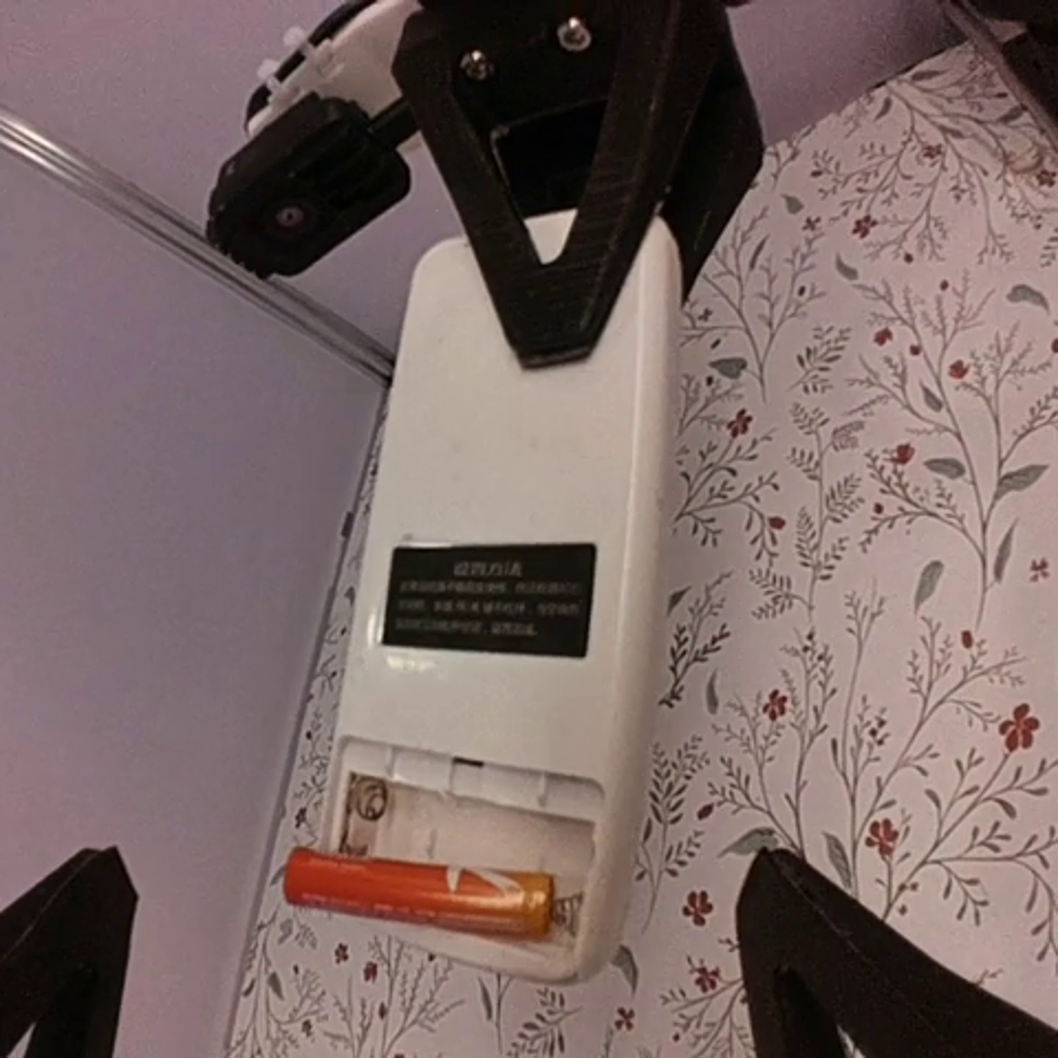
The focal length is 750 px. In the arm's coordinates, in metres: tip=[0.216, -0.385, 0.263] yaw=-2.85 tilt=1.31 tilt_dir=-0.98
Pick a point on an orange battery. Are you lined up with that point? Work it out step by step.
Orange battery: at (450, 898)
Spot straight below the gripper: (501, 919)
Error right in the image ≈ -0.007 m
Error up in the image ≈ 0.004 m
Image right, in the arm's axes = (cos(yaw), sin(yaw)) = (cos(-2.85), sin(-2.85)) = (-0.958, -0.287)
Image up, in the arm's axes = (-sin(yaw), cos(yaw)) = (0.287, -0.958)
Move = error right * image right + error up * image up = -0.007 * (-0.958, -0.287) + 0.004 * (0.287, -0.958) = (0.008, -0.002) m
New position = tip + move = (0.216, -0.385) + (0.008, -0.002) = (0.224, -0.387) m
Length of the move = sqrt(0.008^2 + (-0.002)^2) = 0.008 m
Lined up (within 0.02 m)? 0.008 < 0.02, so yes
